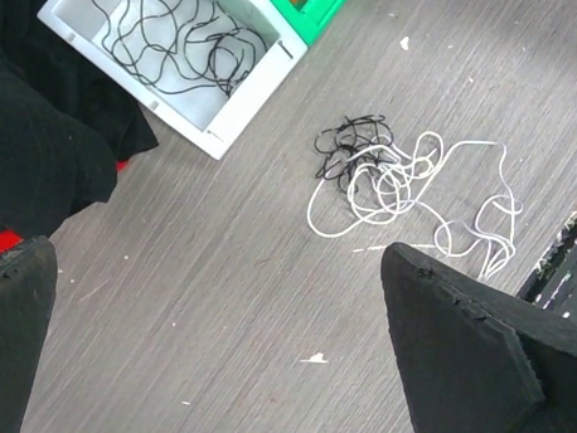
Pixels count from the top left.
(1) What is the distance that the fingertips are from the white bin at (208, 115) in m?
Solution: 0.345 m.
